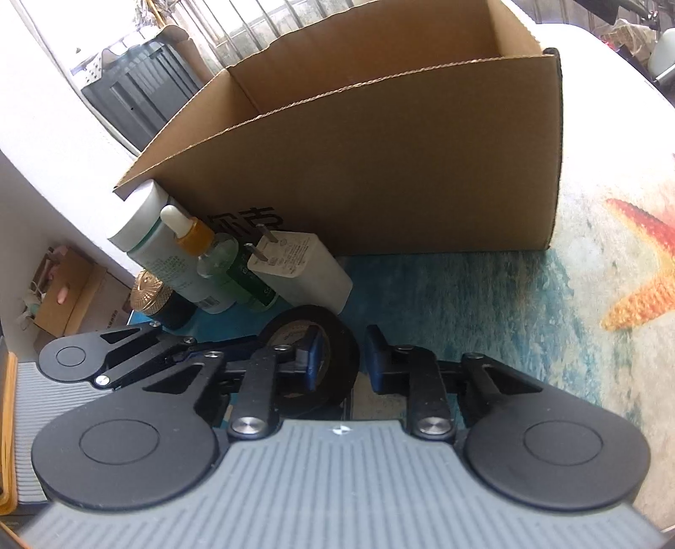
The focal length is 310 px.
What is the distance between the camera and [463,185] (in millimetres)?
138

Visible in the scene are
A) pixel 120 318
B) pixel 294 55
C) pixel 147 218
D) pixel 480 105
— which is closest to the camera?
pixel 480 105

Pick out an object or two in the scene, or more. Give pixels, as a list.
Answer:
- black tape roll (333, 338)

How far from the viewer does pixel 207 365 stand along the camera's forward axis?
8.3 centimetres

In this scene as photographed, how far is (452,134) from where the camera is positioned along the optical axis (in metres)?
0.12

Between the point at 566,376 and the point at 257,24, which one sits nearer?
the point at 566,376

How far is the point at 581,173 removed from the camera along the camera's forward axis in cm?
17.0

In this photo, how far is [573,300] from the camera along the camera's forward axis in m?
0.13

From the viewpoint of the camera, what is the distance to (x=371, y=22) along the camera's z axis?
267mm

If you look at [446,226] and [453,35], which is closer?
[446,226]

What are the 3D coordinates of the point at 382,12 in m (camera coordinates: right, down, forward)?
(0.043, -0.266, 0.254)

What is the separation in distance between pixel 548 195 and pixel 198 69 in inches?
58.84

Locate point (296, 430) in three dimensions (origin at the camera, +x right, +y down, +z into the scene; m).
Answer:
(-0.009, 0.033, 0.057)

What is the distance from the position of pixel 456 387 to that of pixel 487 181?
93mm

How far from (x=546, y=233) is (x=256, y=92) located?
371 mm

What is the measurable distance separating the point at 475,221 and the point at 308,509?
15.5cm

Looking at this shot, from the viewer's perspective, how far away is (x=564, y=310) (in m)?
0.14

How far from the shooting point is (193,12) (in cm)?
137.4
